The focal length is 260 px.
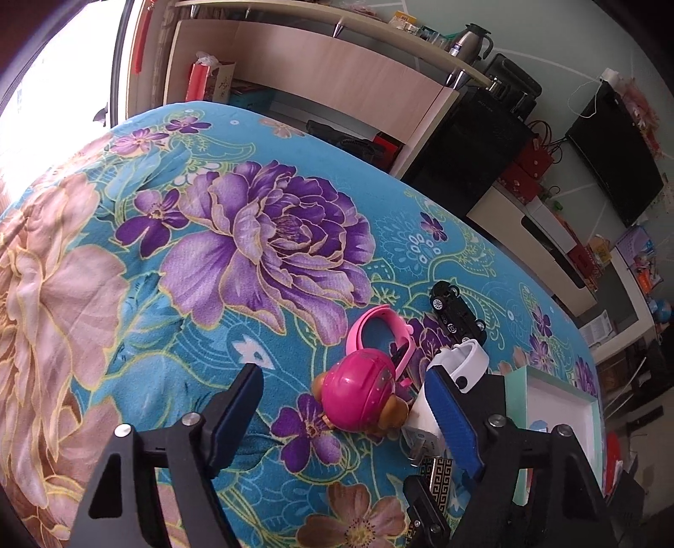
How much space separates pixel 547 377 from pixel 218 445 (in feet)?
1.08

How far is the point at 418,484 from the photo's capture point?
128mm

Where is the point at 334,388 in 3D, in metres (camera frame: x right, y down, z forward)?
(-0.004, 0.046, 0.123)

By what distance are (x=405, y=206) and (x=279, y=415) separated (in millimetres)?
279

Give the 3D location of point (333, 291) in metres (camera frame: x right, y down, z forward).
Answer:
(-0.006, -0.005, 0.202)

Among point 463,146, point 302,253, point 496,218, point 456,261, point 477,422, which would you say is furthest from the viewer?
point 496,218

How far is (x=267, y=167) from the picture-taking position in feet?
0.84

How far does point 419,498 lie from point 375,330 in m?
0.13

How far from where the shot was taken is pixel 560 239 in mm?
1096

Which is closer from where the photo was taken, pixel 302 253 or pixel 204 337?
pixel 204 337

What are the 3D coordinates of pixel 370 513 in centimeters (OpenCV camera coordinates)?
(1.8, 13.6, 12.0)

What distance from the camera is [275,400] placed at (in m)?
0.14

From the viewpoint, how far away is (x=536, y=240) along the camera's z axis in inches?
44.37

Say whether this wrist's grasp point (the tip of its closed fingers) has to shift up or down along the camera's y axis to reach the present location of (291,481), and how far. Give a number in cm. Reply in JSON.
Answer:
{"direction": "down", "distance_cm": 6.9}

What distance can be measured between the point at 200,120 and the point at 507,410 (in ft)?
1.73

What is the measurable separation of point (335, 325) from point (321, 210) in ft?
0.41

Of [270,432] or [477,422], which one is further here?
[270,432]

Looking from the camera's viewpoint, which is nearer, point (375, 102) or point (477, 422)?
point (477, 422)

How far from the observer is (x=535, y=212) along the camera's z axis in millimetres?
1075

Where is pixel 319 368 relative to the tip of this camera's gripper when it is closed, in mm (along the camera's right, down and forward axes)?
(-14, 12, 33)

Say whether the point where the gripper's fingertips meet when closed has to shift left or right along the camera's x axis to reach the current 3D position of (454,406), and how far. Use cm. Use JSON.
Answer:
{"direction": "right", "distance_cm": 4.2}

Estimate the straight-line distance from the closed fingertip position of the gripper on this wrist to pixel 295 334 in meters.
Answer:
0.05

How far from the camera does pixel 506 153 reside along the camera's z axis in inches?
33.67

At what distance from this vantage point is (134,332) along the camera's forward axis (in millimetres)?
121

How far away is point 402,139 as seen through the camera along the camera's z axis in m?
1.14

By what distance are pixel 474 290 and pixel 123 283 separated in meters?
0.34

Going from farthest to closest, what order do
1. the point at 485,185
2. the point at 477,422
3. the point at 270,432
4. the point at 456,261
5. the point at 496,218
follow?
the point at 496,218, the point at 485,185, the point at 456,261, the point at 270,432, the point at 477,422
